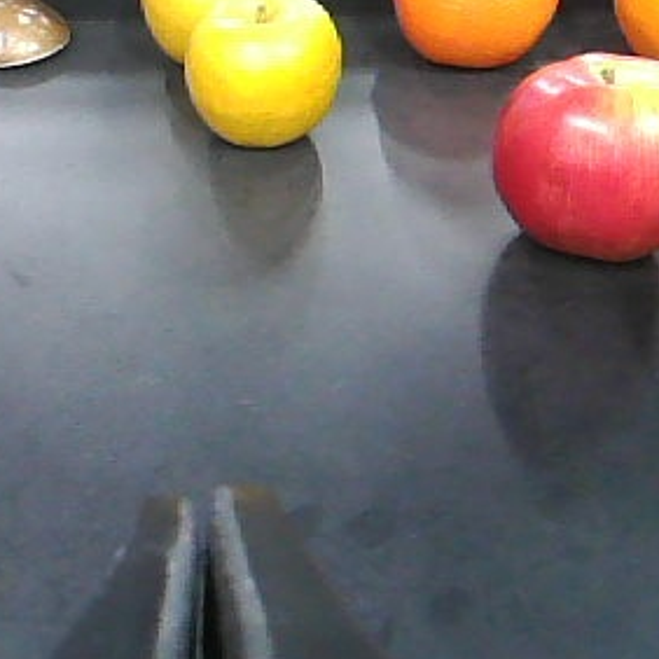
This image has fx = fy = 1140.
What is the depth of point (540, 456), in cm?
42.7
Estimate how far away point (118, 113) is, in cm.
66.9
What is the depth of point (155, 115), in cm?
66.6
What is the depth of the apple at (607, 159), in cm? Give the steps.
True size ≈ 8.9 cm
Edges: (595, 259), (620, 57)
Size in the image = sqrt((620 - 595)^2 + (259 - 57)^2) = 204 px
Depth = focal length * true size / size in the image = 1140 * 8.9 / 204 = 49.7 cm
